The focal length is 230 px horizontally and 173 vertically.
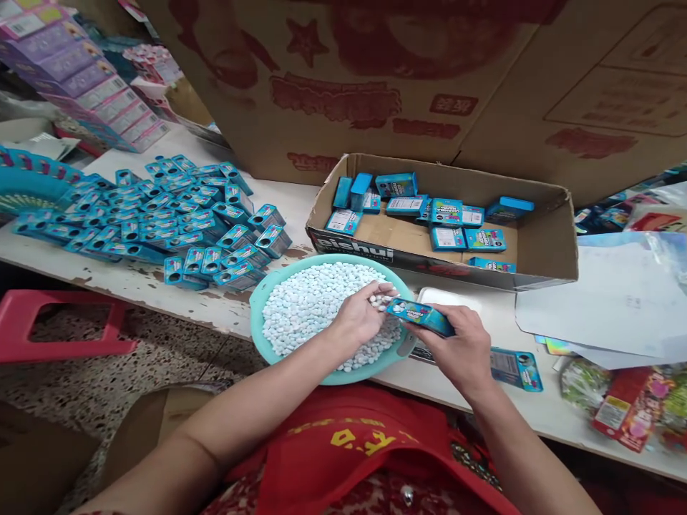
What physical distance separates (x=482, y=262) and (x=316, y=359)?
48.0 cm

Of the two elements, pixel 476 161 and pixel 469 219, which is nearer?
pixel 476 161

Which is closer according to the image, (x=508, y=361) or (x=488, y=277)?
(x=508, y=361)

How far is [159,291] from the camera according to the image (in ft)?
1.870

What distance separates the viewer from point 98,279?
582mm

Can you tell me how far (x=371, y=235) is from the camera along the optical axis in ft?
1.998

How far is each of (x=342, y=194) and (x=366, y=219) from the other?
114mm

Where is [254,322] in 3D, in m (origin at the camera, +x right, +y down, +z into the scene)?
(-0.165, 0.159, 0.429)

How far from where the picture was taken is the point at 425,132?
0.442m

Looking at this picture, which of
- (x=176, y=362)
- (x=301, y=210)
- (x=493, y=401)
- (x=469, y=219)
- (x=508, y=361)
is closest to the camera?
(x=493, y=401)

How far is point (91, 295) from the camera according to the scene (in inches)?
46.23

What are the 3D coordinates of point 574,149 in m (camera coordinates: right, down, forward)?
(0.450, -0.279, 0.416)

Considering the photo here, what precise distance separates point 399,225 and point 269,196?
0.416 metres

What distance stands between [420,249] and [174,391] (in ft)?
4.264

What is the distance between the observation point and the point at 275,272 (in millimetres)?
467

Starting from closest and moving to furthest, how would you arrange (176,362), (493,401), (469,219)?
(493,401) → (469,219) → (176,362)

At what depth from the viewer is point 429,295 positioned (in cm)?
51.8

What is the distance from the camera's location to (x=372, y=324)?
12.56 inches

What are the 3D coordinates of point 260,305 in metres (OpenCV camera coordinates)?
(-0.158, 0.122, 0.442)

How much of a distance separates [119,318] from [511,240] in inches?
61.85

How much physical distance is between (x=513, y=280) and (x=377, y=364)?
43.5cm

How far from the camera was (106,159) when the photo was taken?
71.2 centimetres

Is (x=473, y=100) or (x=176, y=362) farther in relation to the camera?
(x=176, y=362)
